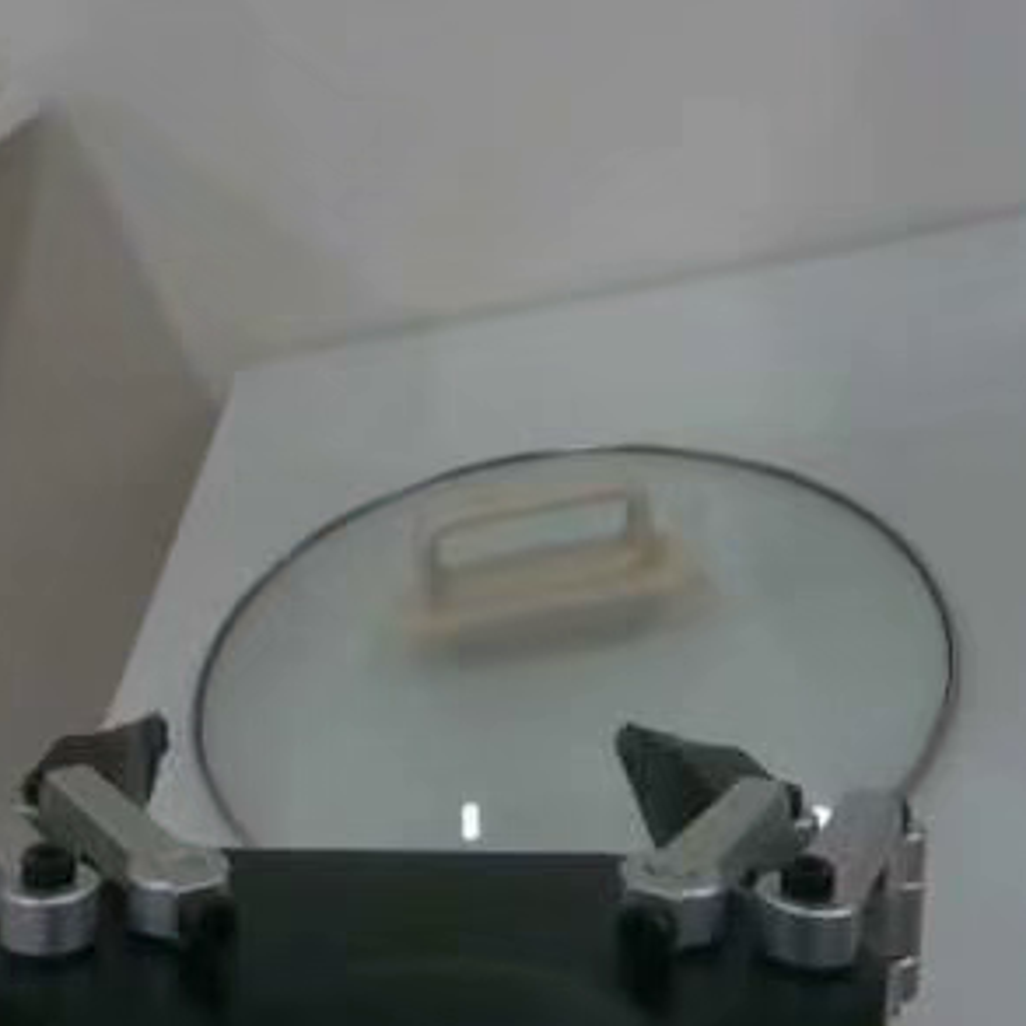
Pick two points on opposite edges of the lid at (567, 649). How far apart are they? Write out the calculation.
Real size ~ 28.4 cm
Edges: (211, 649), (954, 649)
Apparent size = 954 - 211 = 743 px
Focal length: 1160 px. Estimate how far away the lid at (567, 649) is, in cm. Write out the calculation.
Distance from the camera = focal length * real size / apparent size = 1160 * 28.4 / 743 = 44.3 cm
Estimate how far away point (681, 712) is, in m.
0.400
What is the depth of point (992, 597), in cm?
41.4
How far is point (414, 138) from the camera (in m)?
0.702
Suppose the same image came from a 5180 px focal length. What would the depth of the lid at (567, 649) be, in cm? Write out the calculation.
Distance from the camera = focal length * real size / apparent size = 5180 * 28.4 / 743 = 198.0 cm
